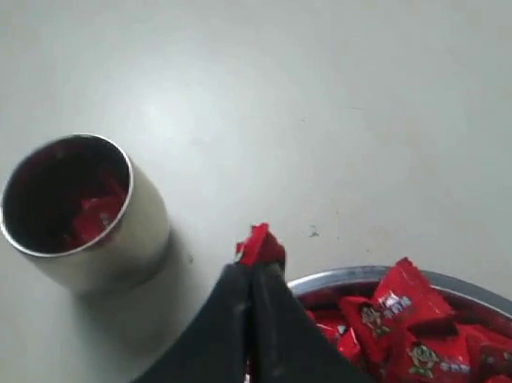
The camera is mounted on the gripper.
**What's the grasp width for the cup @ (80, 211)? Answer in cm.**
6.5 cm

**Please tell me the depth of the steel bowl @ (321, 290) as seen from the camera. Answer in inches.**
9.2 in

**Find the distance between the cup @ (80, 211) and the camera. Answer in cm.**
26.2 cm

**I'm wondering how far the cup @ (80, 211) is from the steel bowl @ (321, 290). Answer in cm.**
13.8 cm

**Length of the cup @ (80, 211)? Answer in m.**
0.096 m

